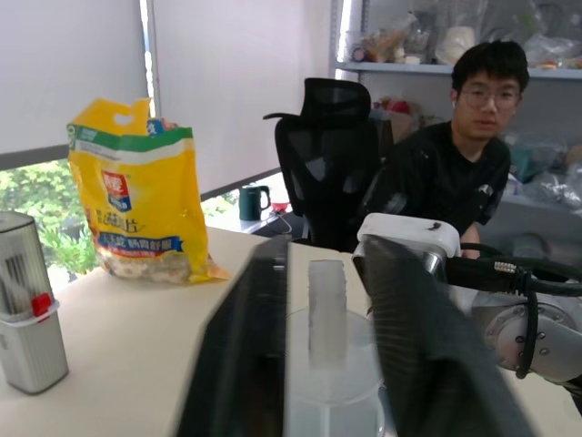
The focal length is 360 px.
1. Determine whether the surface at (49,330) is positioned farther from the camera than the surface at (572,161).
Nope.
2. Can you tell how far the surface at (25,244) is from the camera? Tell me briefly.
0.34 metres.
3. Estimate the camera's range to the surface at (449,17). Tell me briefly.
Roughly 1.39 metres.
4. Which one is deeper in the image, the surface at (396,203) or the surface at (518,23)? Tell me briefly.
It's the surface at (518,23).
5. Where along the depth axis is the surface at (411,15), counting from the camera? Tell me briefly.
The depth is 1.42 metres.
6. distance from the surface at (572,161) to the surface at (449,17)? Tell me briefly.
Somewhere around 0.74 metres.
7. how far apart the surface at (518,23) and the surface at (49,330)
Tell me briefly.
They're about 1.66 metres apart.
